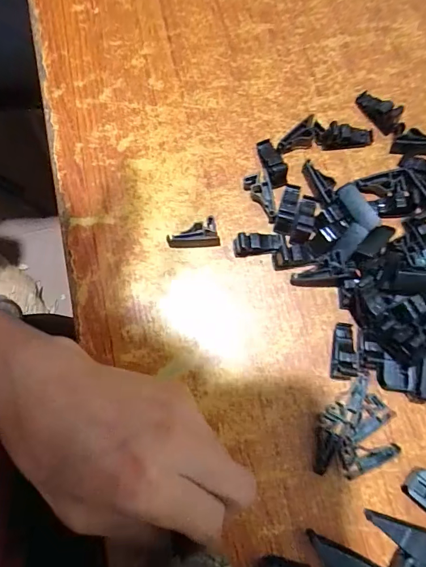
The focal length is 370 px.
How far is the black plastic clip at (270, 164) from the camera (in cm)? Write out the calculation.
Edges: (262, 140), (284, 185)
Physical span ≈ 3.0 cm
Span in the image = √((284 − 262)² + (185 − 140)²) = 50 px
Distance = focal length × physical span / span in the image = 370 × 3.0 / 50 = 22.2 cm
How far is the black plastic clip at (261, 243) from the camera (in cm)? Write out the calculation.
Edges: (232, 244), (283, 244)
Physical span ≈ 2.9 cm
Span in the image = 283 − 232 = 51 px
Distance = focal length × physical span / span in the image = 370 × 2.9 / 51 = 21.0 cm
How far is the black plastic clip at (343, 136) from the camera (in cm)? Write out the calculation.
Edges: (315, 138), (373, 132)
Physical span ≈ 3.5 cm
Span in the image = √((373 − 315)² + (138 − 132)²) = 58 px
Distance = focal length × physical span / span in the image = 370 × 3.5 / 58 = 22.3 cm
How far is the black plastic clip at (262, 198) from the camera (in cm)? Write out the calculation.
Edges: (244, 177), (275, 217)
Physical span ≈ 3.0 cm
Span in the image = √((275 − 244)² + (217 − 177)²) = 51 px
Distance = focal length × physical span / span in the image = 370 × 3.0 / 51 = 21.8 cm
